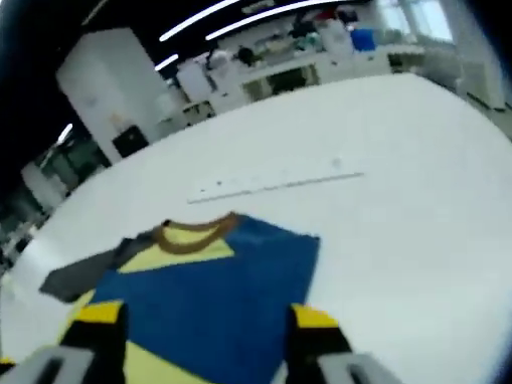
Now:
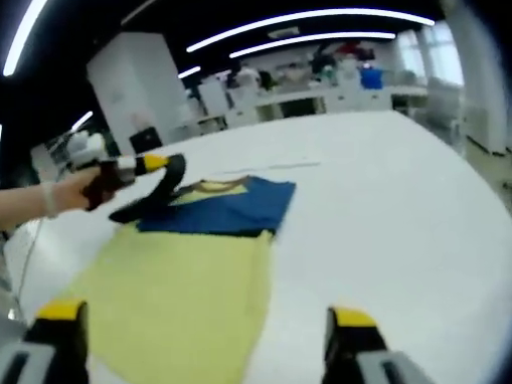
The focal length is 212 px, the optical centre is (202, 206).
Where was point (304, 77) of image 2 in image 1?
[288, 48]
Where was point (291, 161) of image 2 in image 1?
[313, 170]
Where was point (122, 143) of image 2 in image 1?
[106, 147]
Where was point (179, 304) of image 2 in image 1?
out of view
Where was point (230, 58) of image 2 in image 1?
[207, 40]
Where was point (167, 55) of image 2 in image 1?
[139, 48]
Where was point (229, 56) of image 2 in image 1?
[206, 39]
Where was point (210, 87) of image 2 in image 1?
[189, 73]
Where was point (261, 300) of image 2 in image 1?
out of view
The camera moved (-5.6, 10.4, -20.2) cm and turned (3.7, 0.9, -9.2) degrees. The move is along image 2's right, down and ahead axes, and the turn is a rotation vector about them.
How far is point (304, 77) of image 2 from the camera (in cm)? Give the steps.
Same point in image 1: (288, 48)
Lens distortion: too large to triangulate
Estimated depth ≈ 326.4 cm
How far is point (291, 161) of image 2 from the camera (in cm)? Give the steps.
Same point in image 1: (313, 170)
Lens distortion: too large to triangulate
Estimated depth ≈ 48.5 cm
